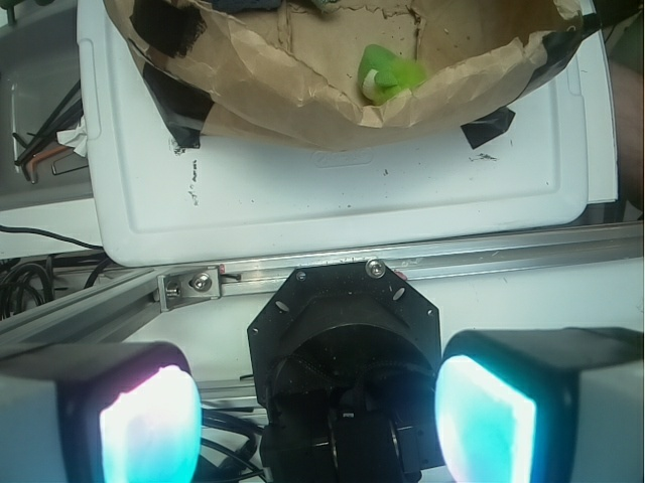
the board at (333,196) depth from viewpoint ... 27 cm.
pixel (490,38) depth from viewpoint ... 25 cm.
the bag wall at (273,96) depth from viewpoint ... 14 cm.
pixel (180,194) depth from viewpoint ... 27 cm.
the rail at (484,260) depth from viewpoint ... 27 cm.
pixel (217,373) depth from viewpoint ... 27 cm.
